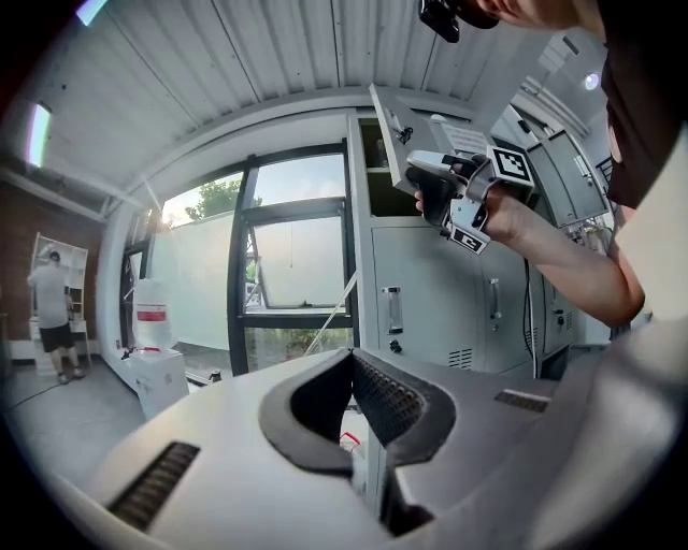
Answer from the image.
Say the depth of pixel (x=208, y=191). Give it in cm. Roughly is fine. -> 128 cm
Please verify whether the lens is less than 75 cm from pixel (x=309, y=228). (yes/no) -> no
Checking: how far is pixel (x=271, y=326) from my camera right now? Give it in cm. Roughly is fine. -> 108 cm
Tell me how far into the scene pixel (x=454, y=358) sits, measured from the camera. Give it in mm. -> 334 mm
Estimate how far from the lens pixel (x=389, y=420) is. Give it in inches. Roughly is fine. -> 3 in
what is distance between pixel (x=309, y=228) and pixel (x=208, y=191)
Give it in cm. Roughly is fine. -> 125 cm
